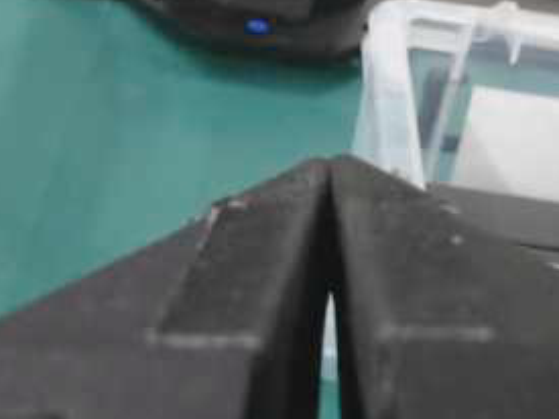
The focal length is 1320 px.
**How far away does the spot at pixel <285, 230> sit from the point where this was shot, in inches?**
4.8 inches

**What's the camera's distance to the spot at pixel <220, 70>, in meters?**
0.771 meters

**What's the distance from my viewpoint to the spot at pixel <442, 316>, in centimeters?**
9.8 centimeters

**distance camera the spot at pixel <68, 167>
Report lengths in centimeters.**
66.7 centimeters

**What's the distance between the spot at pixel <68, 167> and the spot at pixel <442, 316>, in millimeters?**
581 millimeters

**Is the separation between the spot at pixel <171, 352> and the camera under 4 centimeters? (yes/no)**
no

